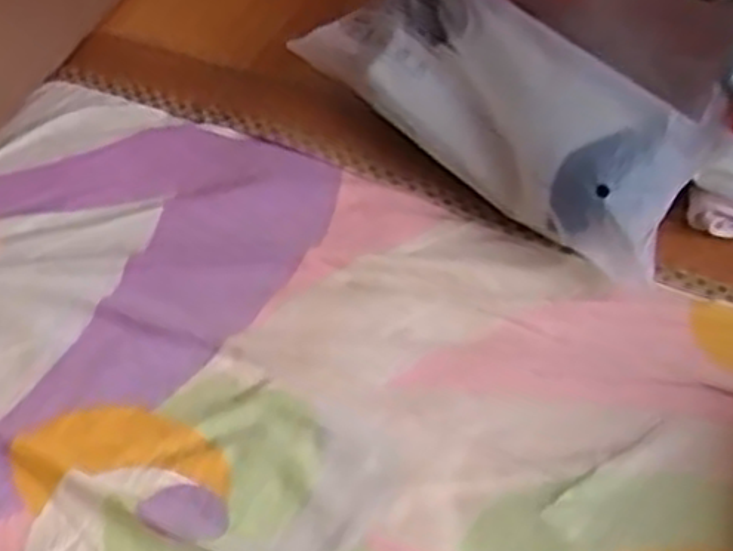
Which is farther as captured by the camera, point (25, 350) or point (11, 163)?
point (11, 163)

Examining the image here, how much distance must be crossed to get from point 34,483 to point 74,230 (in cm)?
17.0

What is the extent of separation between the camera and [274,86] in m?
0.672

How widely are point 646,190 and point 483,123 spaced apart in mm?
103

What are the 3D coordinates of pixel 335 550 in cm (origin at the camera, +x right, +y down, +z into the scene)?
(-1.6, 13.6, 50.5)

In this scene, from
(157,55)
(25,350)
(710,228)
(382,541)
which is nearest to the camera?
(382,541)

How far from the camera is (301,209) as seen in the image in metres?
0.629

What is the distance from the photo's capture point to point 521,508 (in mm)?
523

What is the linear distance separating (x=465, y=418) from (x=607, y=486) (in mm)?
80

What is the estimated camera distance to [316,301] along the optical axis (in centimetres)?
59.0

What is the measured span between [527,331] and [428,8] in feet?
0.719

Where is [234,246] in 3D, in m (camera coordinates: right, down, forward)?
(-0.081, -0.018, 0.613)

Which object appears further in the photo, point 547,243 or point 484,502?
point 547,243

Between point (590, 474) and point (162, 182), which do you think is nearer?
point (590, 474)

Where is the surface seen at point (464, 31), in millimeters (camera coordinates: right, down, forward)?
(59, -147, 612)

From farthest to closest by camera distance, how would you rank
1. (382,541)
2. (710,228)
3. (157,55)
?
(157,55) > (710,228) > (382,541)

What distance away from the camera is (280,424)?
0.544 meters

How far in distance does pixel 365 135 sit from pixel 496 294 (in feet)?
0.455

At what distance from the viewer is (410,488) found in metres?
0.525

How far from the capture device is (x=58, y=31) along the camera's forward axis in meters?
2.070

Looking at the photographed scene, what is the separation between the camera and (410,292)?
599 mm

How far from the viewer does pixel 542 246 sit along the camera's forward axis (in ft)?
2.028

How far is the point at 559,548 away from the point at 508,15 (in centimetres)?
31.6
